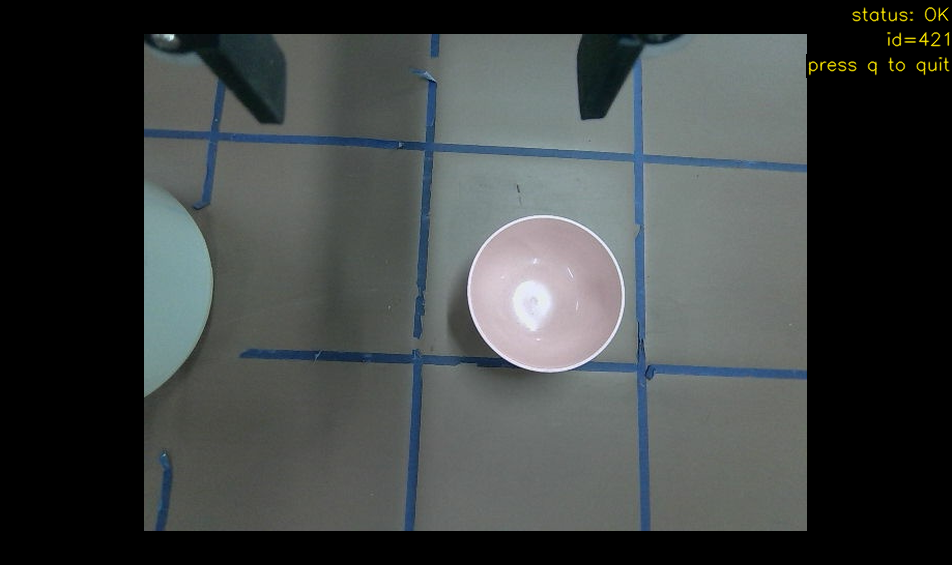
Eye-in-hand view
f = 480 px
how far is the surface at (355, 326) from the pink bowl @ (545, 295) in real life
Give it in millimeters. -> 205
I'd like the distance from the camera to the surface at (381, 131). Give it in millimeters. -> 545
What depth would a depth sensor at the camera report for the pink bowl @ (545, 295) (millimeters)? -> 517
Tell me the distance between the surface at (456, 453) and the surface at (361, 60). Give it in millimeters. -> 455
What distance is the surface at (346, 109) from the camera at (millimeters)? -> 547
